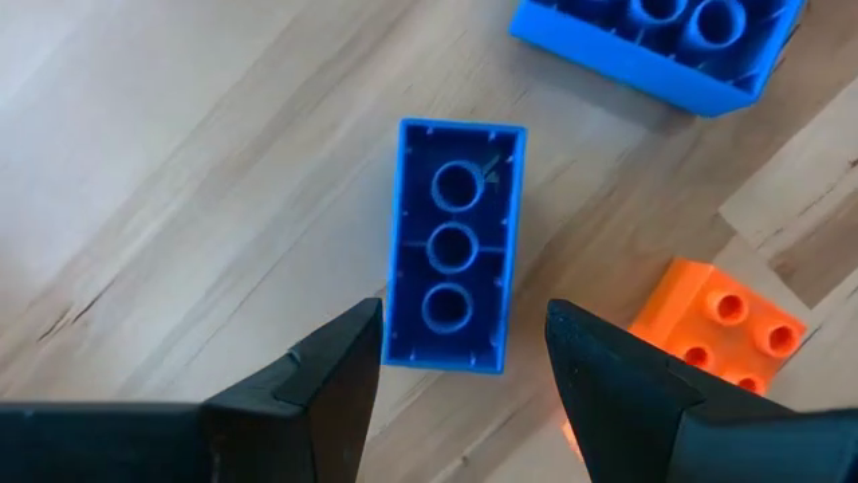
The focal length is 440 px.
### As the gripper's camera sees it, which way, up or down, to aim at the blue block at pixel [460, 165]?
up

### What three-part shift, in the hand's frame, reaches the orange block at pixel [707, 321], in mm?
right 63mm, down 2mm and forward 4mm

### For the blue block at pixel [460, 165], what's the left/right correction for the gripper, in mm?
left 3mm

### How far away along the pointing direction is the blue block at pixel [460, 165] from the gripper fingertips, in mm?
12mm

